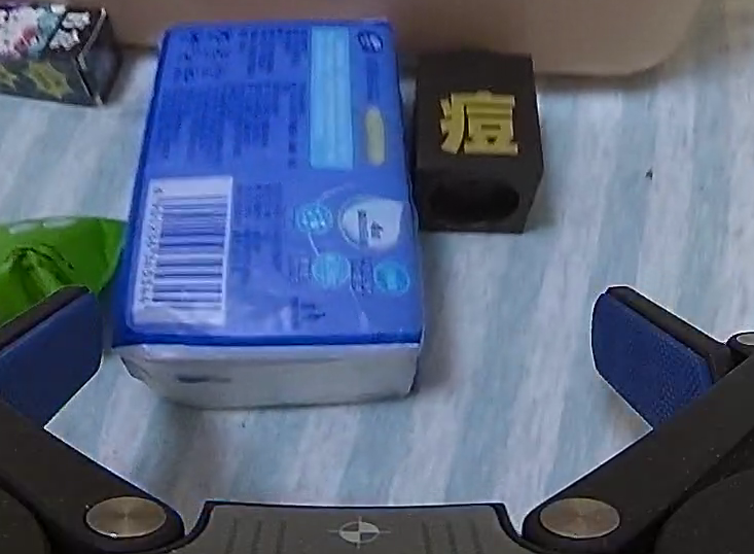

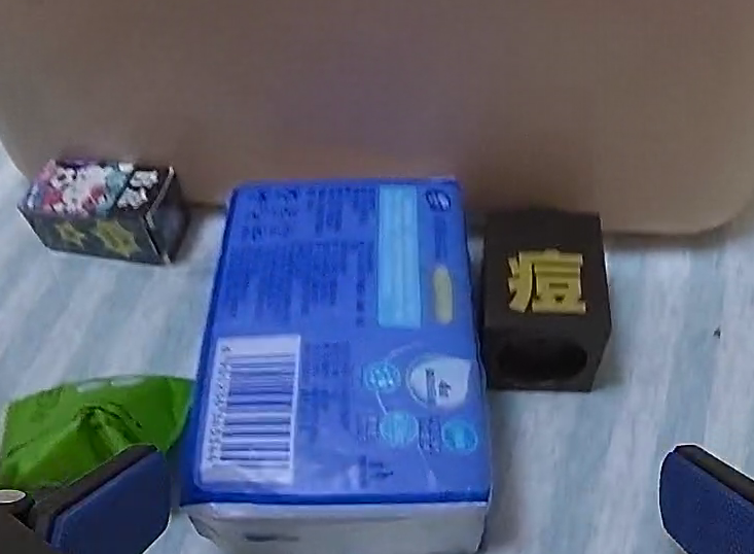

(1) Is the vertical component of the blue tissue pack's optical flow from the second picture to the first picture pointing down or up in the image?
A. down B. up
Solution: B.
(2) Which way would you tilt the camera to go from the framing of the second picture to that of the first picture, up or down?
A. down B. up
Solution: A.
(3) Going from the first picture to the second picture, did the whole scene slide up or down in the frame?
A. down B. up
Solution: A.
